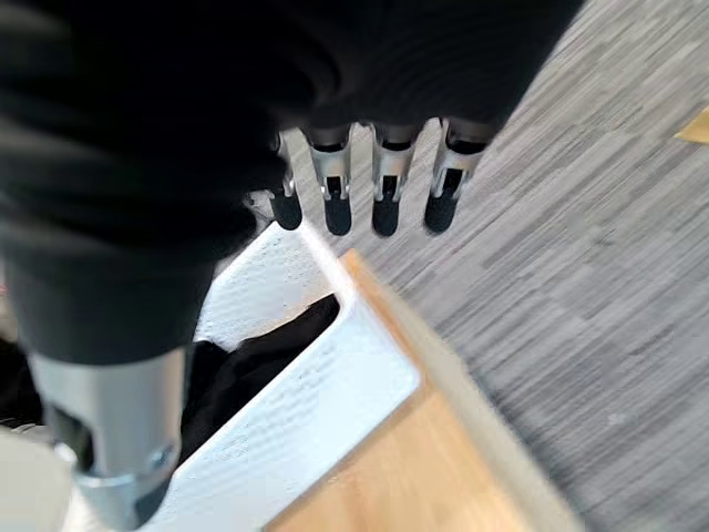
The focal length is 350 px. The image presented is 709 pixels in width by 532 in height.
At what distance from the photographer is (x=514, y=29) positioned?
0.06 m

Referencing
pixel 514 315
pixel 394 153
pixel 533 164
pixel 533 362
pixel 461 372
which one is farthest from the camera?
pixel 533 164

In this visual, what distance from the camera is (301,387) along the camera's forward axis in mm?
267

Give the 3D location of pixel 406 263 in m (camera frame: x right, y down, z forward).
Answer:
(0.190, -0.055, 0.973)

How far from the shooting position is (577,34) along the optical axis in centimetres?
107.9

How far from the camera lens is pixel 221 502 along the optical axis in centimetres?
30.1

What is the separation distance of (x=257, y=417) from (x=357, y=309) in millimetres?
114

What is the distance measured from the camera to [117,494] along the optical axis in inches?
2.84

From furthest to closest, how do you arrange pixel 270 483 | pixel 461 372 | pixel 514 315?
pixel 514 315, pixel 461 372, pixel 270 483

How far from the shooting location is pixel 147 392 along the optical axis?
0.213 feet

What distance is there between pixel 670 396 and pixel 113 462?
0.69 m

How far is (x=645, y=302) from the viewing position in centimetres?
58.7

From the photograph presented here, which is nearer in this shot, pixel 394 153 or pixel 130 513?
pixel 130 513

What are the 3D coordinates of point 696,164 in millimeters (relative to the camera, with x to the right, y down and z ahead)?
(680, -225, 654)

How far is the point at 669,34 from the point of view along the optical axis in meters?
0.86

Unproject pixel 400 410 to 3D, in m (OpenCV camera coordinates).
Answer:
(0.057, 0.117, 0.320)

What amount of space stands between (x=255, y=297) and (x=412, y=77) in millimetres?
395

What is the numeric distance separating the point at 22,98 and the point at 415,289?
89.0 centimetres

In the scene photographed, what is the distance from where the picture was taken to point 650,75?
2.726 ft

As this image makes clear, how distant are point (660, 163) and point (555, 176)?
0.625 ft

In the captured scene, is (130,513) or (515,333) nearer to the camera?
(130,513)

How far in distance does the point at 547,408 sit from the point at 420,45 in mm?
667
